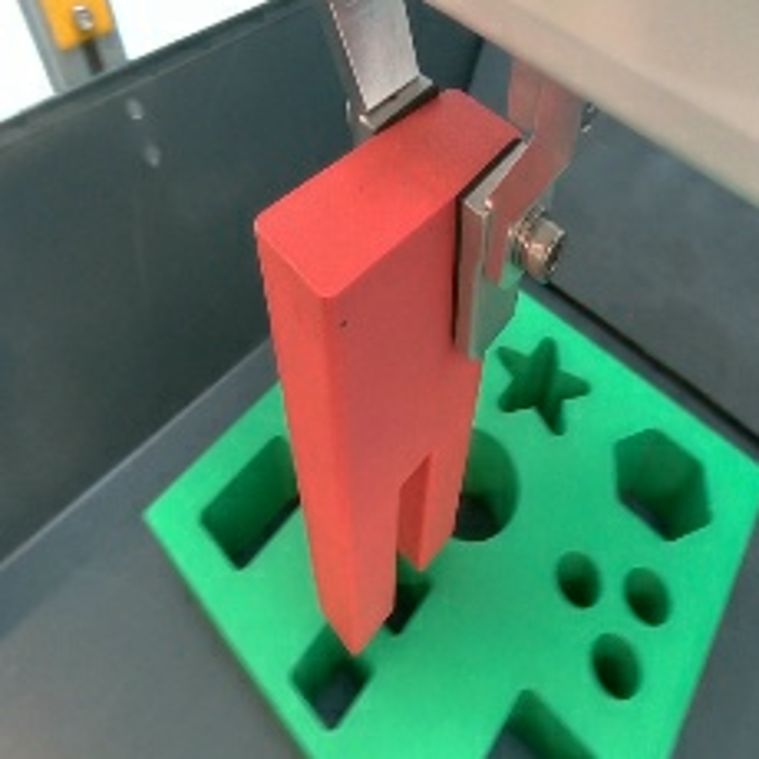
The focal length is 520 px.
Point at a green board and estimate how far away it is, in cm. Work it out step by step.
Pixel: (572, 608)
Edge pixels: (286, 725), (700, 425)
Apparent size = sqrt((700 - 286)**2 + (725 - 425)**2) = 511 px
Physical size ~ 23.9 cm
Distance = focal length * physical size / apparent size = 520 * 23.9 / 511 = 24.3 cm
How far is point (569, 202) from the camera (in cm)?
39.4
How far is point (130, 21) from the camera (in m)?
0.30
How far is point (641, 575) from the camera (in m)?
0.24
